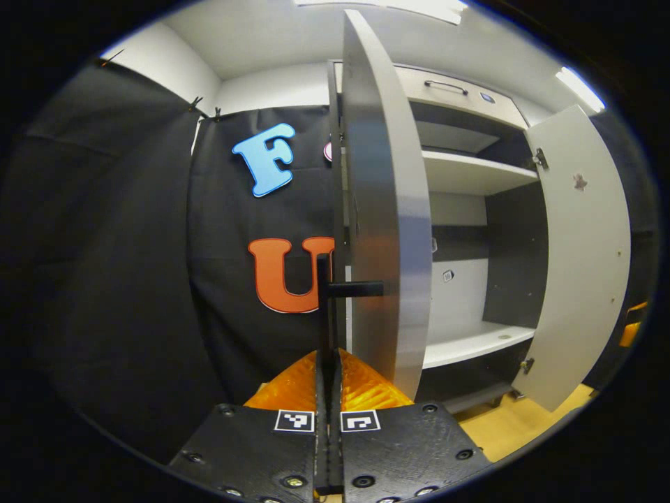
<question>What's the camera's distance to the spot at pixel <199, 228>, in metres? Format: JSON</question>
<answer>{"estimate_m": 0.716}</answer>
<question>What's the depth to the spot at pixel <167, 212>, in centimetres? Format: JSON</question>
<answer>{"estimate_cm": 57.3}</answer>
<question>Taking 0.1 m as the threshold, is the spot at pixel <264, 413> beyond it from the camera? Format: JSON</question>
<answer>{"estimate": false}</answer>
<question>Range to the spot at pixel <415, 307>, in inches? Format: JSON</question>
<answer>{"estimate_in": 4.5}</answer>
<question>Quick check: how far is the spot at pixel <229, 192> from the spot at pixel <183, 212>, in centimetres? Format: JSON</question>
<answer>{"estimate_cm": 19.5}</answer>
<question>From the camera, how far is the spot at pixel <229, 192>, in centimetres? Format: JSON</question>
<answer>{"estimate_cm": 74.9}</answer>
